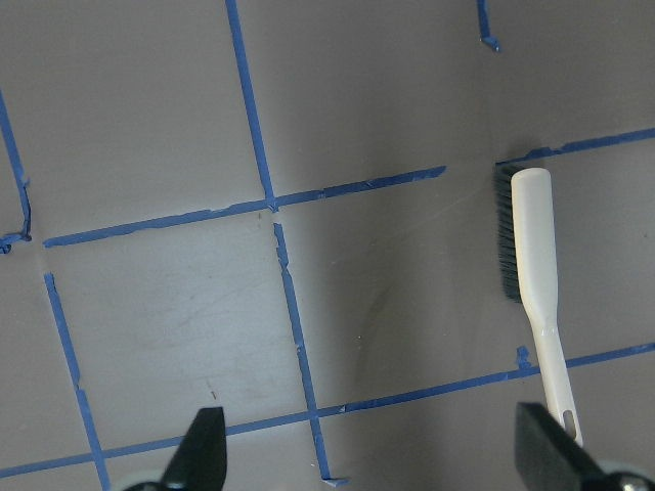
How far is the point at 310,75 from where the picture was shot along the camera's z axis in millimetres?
473

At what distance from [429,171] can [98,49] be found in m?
0.35

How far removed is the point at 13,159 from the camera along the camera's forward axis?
1.538ft

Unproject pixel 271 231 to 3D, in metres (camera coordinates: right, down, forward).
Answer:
(-0.061, -0.016, 0.494)

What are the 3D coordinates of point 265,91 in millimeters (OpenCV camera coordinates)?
(-64, -155, 473)

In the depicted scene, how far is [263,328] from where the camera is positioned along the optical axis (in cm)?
50.9

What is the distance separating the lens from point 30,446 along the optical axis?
515mm

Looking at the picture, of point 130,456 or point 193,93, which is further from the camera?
point 130,456

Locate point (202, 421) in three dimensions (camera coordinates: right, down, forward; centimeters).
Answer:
(-3.6, 5.0, 13.5)

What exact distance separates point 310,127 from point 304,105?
0.072ft

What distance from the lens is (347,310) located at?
511 mm

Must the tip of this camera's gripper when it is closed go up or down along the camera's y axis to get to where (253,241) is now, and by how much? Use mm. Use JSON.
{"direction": "up", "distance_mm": 63}

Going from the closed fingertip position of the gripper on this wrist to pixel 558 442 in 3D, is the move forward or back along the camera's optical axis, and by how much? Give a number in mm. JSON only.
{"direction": "back", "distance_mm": 40}

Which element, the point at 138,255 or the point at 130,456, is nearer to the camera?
the point at 138,255

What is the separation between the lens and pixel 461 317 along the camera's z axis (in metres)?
0.52

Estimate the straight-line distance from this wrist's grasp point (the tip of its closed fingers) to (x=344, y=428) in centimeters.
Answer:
39.9

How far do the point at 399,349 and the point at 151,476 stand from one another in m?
0.31

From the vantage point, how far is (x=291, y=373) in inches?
20.41

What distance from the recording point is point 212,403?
1.702ft

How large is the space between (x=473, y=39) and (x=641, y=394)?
44.0cm

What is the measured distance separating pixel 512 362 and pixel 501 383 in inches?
1.03

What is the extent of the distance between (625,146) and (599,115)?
0.05 m

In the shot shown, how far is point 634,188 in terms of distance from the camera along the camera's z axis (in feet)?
1.67

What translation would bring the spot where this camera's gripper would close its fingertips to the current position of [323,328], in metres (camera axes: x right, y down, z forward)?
(-0.019, 0.031, 0.353)
